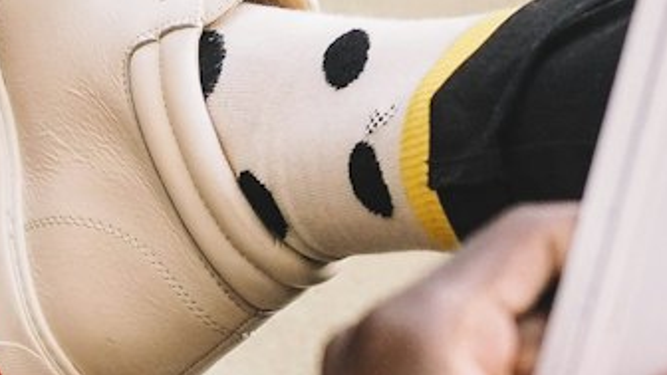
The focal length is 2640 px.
How wide is the polka dot sock from the gripper's point of view (cm)? Digits only.
10.7
Find the distance between the white sneaker and the camera. In cm, please. Digits only.
97.3
Let me know the depth of the polka dot sock. In cm, please. Digits only.
90.7
